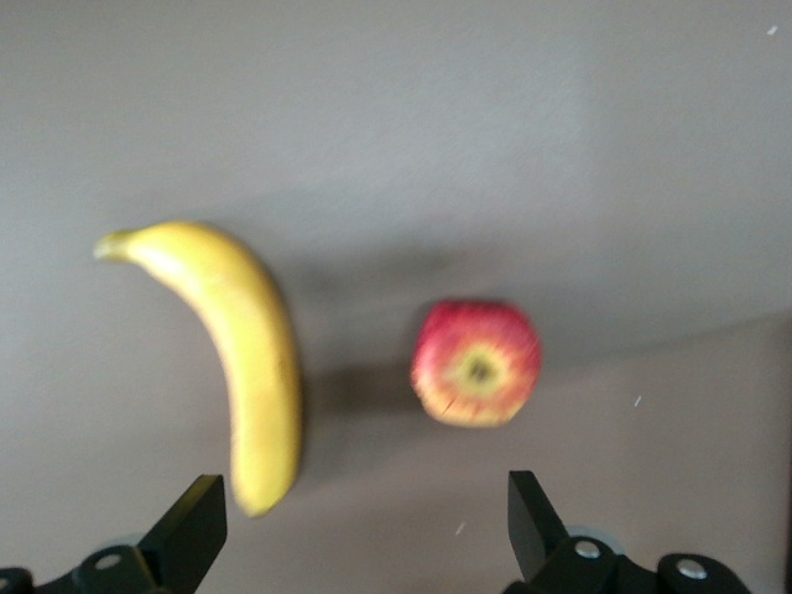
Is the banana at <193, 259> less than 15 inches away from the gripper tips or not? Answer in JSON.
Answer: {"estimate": true}
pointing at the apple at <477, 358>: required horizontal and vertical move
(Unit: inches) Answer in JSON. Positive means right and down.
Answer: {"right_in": 2.0, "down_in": -1.0}
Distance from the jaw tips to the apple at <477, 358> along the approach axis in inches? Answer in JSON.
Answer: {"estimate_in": 3.4}
